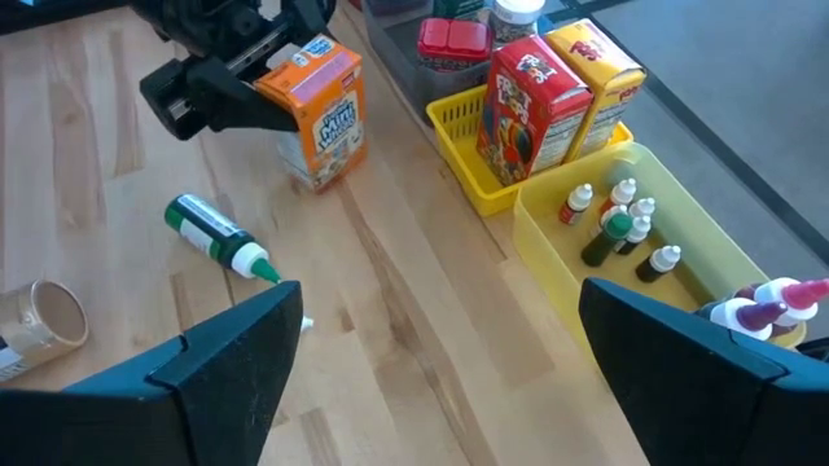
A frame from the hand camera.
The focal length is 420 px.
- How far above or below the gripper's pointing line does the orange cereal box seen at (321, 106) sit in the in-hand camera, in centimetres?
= up 3.2
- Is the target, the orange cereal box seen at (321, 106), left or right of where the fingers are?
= left
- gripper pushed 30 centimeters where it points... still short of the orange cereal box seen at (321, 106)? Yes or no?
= No
